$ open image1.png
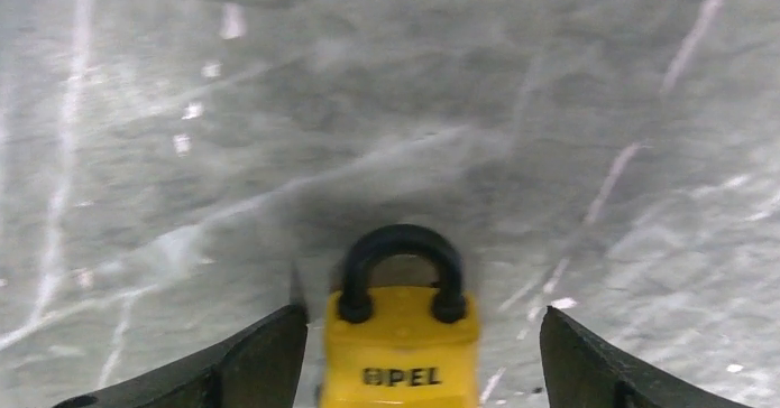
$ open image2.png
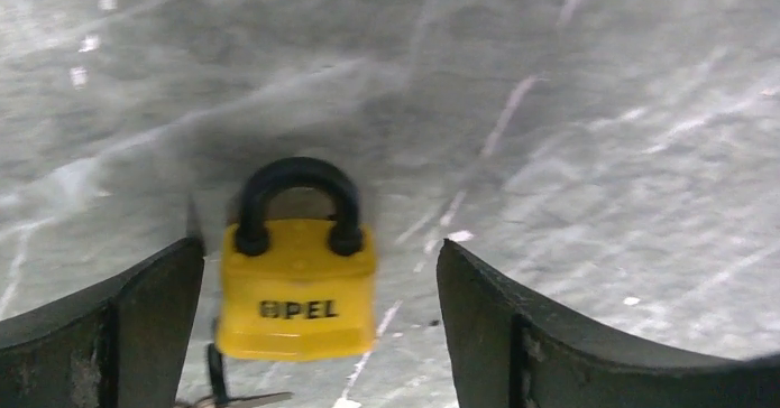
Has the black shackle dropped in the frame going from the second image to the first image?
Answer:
Yes
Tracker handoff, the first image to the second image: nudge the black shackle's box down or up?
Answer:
Up
